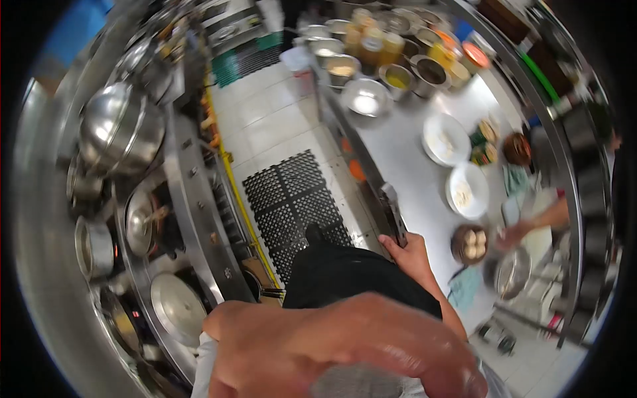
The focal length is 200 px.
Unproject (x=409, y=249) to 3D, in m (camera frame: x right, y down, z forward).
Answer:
(0.194, 0.115, 0.385)

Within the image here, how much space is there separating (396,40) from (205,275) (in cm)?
113.6

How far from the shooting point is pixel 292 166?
1.502m

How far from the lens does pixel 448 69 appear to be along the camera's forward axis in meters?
0.557

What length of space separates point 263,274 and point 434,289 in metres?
1.116

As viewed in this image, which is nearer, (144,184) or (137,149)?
(137,149)

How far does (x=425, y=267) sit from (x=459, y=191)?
1.274 ft

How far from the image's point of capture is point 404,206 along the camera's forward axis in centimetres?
66.6

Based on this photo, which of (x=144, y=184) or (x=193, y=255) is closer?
(x=193, y=255)

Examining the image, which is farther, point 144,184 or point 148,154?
point 144,184

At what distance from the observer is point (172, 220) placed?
2.201 ft

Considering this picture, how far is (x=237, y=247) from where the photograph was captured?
1488 millimetres

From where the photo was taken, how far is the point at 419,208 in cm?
64.3

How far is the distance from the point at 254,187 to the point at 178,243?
2.923 ft

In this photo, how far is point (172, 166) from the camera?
0.721 meters

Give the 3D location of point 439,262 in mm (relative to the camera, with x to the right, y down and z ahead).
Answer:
(430, 239, 592)

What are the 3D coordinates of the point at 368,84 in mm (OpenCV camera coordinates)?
(176, -376, 608)

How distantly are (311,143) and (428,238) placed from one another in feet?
3.715

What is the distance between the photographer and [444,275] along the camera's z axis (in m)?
0.573

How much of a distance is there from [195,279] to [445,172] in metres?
1.015

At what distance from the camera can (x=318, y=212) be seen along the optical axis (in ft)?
4.734
